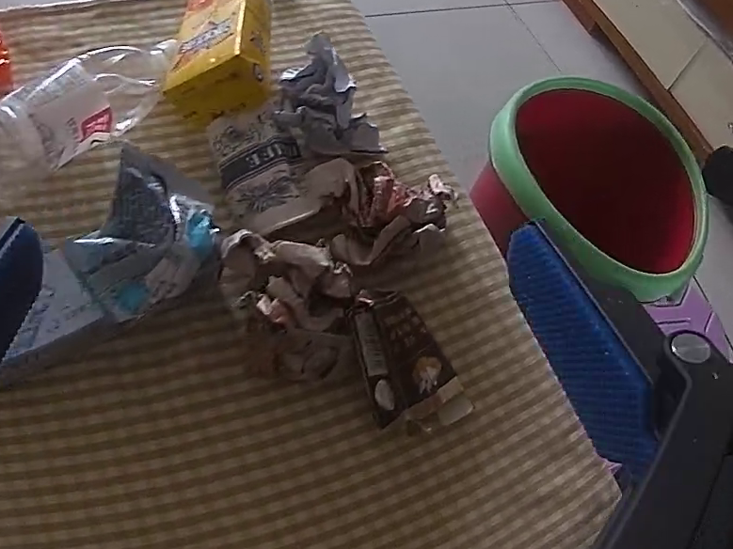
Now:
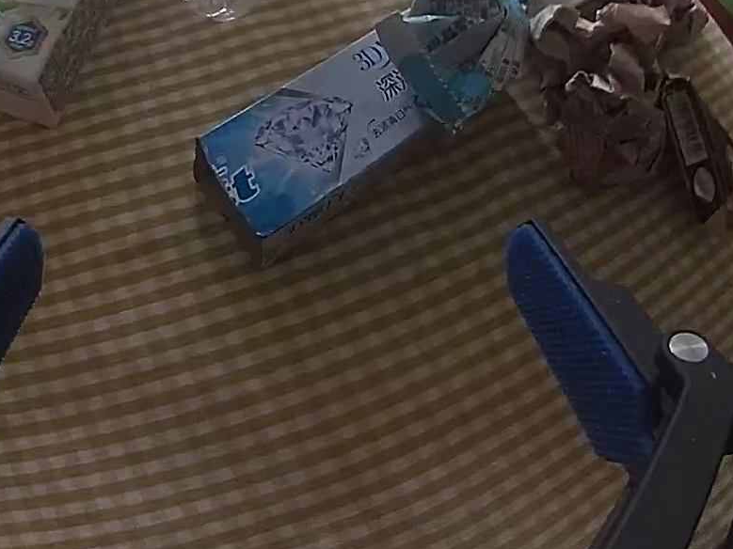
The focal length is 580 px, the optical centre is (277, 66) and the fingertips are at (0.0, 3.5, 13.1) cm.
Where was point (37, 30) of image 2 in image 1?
out of view
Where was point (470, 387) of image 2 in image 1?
[131, 514]
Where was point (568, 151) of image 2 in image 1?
[250, 350]
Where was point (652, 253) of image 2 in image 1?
[331, 443]
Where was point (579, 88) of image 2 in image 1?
[249, 305]
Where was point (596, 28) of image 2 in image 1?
[269, 258]
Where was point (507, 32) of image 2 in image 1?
[170, 259]
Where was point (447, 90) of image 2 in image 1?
[116, 297]
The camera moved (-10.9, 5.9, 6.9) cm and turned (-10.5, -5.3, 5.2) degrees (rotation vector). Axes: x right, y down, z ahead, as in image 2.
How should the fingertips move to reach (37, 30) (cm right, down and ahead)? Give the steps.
Match in image 1: out of view, so can't triangulate
Depth by eye ≈ 24.0 cm
Right of the camera ≈ -10.6 cm
Down from the camera ≈ -1.6 cm
Offset = (right, down, depth) - fingertips = (-10.6, -1.6, 24.0) - (0.0, 3.5, 13.1) = (-10.6, -5.1, 10.9) cm
If I closed now, would that point be between the fingertips? no
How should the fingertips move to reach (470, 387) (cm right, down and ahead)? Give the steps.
Match in image 1: (131, 514)
Lens distortion: too large to triangulate
Depth by eye ≈ 19.4 cm
Right of the camera ≈ 7.6 cm
Down from the camera ≈ 12.7 cm
Offset = (right, down, depth) - fingertips = (7.6, 12.7, 19.4) - (0.0, 3.5, 13.1) = (7.6, 9.2, 6.3) cm
If I closed now, would that point be between the fingertips? no
